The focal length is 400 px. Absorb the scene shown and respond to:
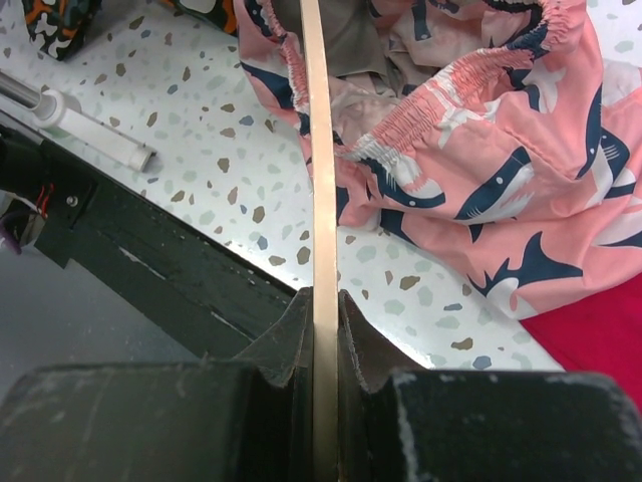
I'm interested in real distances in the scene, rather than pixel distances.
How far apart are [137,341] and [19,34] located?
520 mm

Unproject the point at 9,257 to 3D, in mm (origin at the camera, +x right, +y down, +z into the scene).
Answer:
(-438, 14, 534)

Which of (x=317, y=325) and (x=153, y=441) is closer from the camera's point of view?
(x=153, y=441)

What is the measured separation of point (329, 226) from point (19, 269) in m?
0.586

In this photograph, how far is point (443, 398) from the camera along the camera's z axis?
0.032 m

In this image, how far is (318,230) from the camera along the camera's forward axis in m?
0.113

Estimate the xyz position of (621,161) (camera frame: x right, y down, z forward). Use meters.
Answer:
(0.211, -0.062, 0.281)

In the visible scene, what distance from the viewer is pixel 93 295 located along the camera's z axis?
48.1 cm

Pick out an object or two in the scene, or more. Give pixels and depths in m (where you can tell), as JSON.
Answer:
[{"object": "shorts", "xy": [482, 151], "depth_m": 0.252}, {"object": "hanger", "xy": [319, 151]}, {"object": "bench", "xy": [192, 171], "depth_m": 0.468}]

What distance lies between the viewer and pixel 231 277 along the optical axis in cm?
43.1

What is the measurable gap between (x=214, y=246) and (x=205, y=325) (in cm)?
8.8

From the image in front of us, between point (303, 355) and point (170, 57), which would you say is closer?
point (303, 355)

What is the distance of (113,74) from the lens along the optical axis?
0.528 m

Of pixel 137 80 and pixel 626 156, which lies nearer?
pixel 626 156

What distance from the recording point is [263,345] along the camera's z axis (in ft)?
0.290

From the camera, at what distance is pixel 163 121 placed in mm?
491

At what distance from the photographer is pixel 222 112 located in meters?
0.467

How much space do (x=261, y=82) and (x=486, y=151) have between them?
20.5 centimetres
